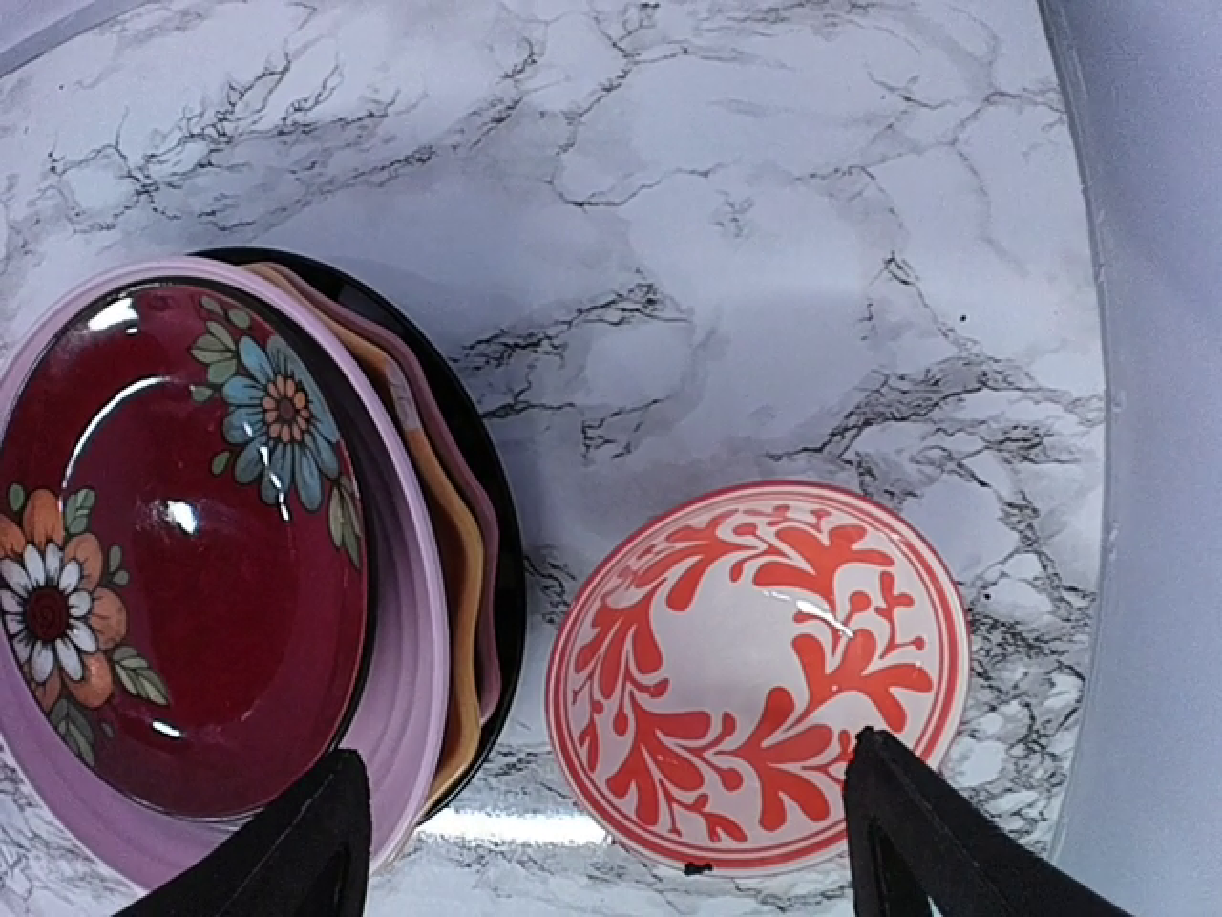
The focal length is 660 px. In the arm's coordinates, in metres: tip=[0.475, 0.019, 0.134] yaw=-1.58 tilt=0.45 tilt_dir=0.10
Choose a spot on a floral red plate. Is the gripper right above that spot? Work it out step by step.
Floral red plate: pixel (774, 619)
Where the gripper would land: (621, 627)
Gap right in the picture ≈ 0.049 m
Gap up in the picture ≈ -0.004 m
Picture right, in the arm's axes = (cos(yaw), sin(yaw)) = (cos(-1.58), sin(-1.58)) = (-0.009, -1.000)
Picture up, in the arm's axes = (-sin(yaw), cos(yaw)) = (1.000, -0.009)
Move = gap right * picture right + gap up * picture up = 0.049 * (-0.009, -1.000) + (-0.004) * (1.000, -0.009) = (-0.004, -0.049) m
Target = tip + move = (0.475, 0.019) + (-0.004, -0.049) = (0.471, -0.030) m
Distance to move = sqrt((-0.004)^2 + (-0.049)^2) = 0.049 m
Lined up (within 0.02 m)? 0.049 >= 0.02, so no
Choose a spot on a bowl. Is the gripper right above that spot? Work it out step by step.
Bowl: pixel (396, 726)
Where the gripper would land: (621, 627)
Gap right in the picture ≈ -0.053 m
Gap up in the picture ≈ -0.014 m
Picture right, in the arm's axes = (cos(yaw), sin(yaw)) = (cos(-1.58), sin(-1.58)) = (-0.009, -1.000)
Picture up, in the arm's axes = (-sin(yaw), cos(yaw)) = (1.000, -0.009)
Move = gap right * picture right + gap up * picture up = -0.053 * (-0.009, -1.000) + (-0.014) * (1.000, -0.009) = (-0.014, 0.053) m
Target = tip + move = (0.475, 0.019) + (-0.014, 0.053) = (0.461, 0.072) m
Distance to move = sqrt((-0.014)^2 + 0.053^2) = 0.055 m
Lined up (within 0.02 m)? 0.055 >= 0.02, so no
